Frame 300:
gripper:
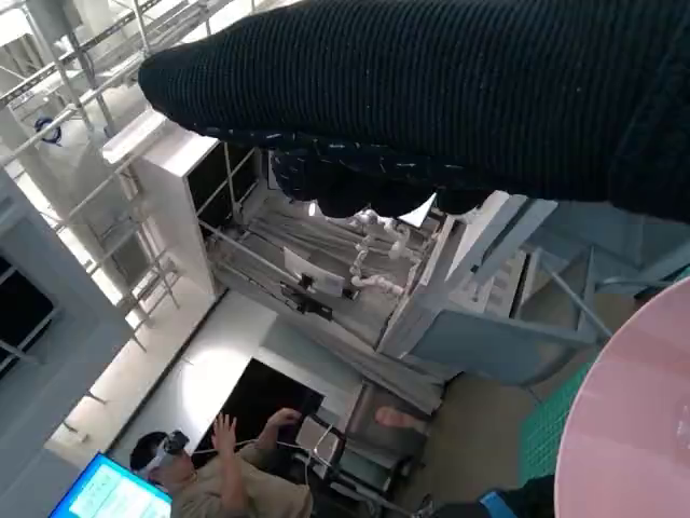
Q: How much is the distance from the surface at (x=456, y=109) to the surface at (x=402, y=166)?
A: roughly 15 mm
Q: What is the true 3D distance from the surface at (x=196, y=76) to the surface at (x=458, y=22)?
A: roughly 50 mm
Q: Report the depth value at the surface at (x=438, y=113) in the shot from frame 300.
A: roughly 71 mm
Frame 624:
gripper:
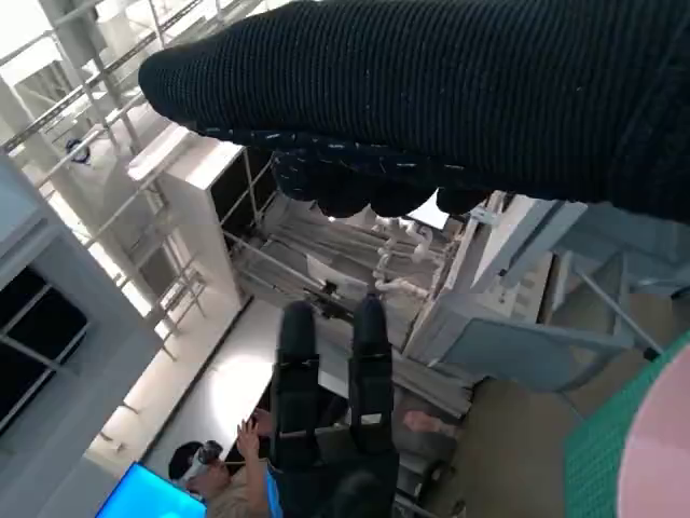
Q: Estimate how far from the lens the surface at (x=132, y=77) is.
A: roughly 2568 mm
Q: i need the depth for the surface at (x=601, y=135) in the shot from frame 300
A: roughly 63 mm
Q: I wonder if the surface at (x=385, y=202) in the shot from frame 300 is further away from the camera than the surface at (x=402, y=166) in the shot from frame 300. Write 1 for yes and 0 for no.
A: 1
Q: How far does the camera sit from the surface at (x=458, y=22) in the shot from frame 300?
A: roughly 68 mm
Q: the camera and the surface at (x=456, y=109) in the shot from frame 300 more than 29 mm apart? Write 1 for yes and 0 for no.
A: 1
